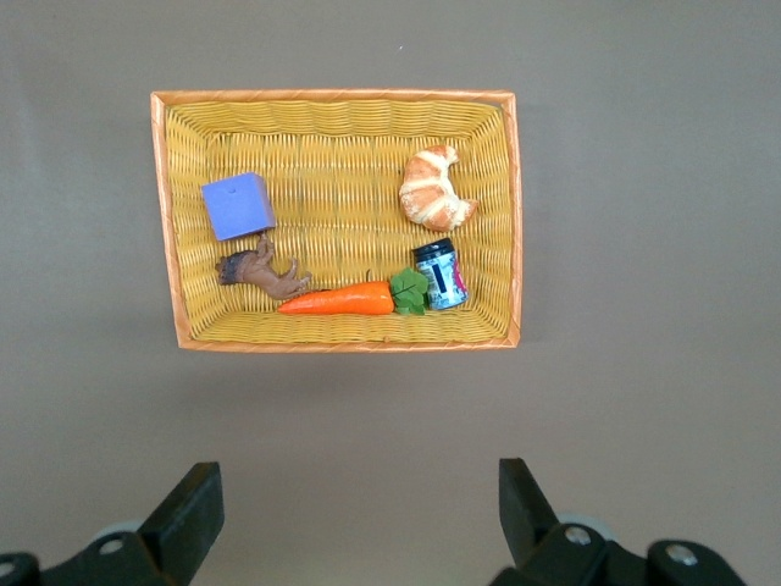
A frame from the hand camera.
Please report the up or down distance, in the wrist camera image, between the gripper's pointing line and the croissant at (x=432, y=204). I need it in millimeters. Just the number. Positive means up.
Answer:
118
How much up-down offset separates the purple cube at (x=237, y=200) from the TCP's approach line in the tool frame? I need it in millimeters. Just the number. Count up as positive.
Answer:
120
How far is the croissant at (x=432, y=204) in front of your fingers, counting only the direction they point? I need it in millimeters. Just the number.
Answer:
387
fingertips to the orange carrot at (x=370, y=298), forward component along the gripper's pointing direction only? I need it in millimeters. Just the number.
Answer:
397
